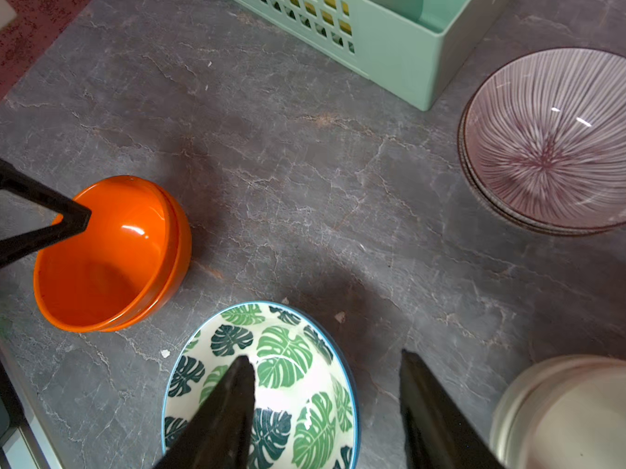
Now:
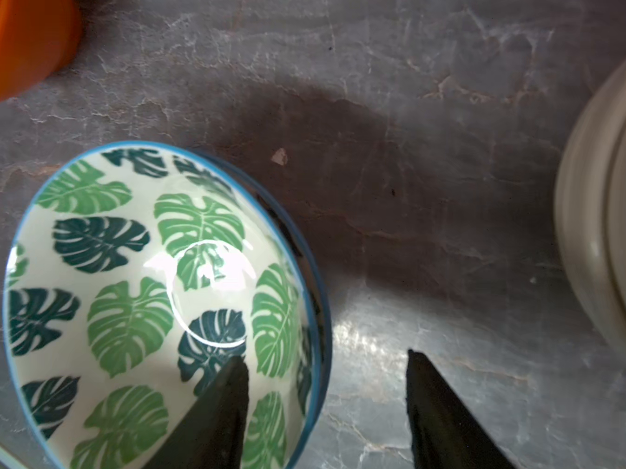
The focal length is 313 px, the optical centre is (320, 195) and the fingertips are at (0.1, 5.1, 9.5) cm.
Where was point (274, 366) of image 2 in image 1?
[306, 462]
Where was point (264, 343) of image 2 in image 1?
[300, 443]
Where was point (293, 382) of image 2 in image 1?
out of view
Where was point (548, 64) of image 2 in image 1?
[510, 332]
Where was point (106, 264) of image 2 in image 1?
[224, 352]
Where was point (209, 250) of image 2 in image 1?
[284, 364]
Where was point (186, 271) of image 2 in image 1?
[264, 372]
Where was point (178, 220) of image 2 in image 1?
[272, 339]
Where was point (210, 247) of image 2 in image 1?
[285, 362]
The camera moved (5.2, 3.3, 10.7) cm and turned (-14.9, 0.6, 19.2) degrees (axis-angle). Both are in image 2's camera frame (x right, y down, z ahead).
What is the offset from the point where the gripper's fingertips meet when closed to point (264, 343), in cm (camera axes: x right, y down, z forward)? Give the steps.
In image 1: (300, 443)
Lens distortion: small
Corrected for the turn = (300, 443) rotated by (14.9, -0.6, -19.2) degrees = (358, 327)
Parallax in x = 358 - 264 = 94 px
Pixels from centre = 358 - 320 = 38 px
Depth = (focal length * move right - pixels from centre * move ahead) / parallax = (313 * 5.2 - 38 * 10.7) / 94 = (1627.6 - 406.6) / 94 = 1221 / 94 = 13.0 cm
Right of the camera ~ -2.3 cm
Down from the camera ~ 5.8 cm
Offset = (right, down, depth) - fingertips = (-2.3, 5.8, 13.0) - (0.1, 5.1, 9.5) = (-2.4, 0.7, 3.5) cm
Is that point where the fingertips would close? no
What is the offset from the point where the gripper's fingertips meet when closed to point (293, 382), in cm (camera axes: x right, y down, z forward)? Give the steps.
In image 1: out of view, so can't triangulate
Depth by eye ~ 10.5 cm
Right of the camera ~ -0.9 cm
Down from the camera ~ 5.9 cm
Offset = (right, down, depth) - fingertips = (-0.9, 5.9, 10.5) - (0.1, 5.1, 9.5) = (-1.0, 0.8, 1.0) cm
Is that point where the fingertips would close? maybe
